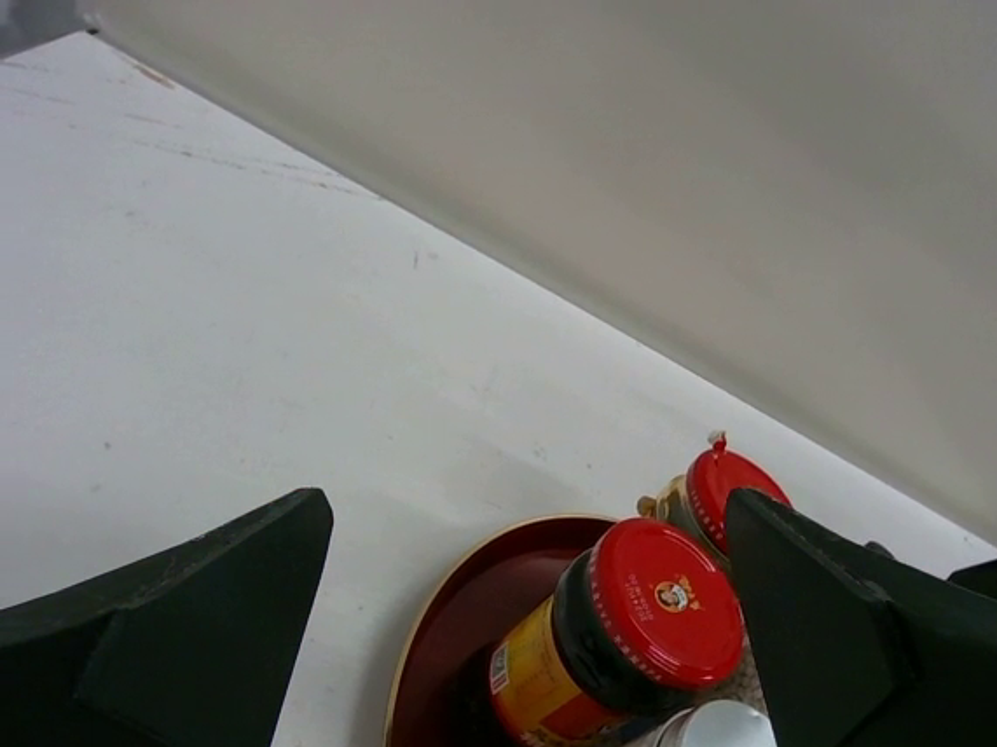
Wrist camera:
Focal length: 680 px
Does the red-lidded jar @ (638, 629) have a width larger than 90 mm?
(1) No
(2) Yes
(1) No

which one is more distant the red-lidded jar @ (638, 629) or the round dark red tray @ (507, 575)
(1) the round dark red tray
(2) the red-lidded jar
(1) the round dark red tray

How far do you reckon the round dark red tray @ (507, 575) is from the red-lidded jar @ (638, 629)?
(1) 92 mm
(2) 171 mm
(2) 171 mm

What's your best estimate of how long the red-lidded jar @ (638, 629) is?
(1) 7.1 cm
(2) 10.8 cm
(2) 10.8 cm

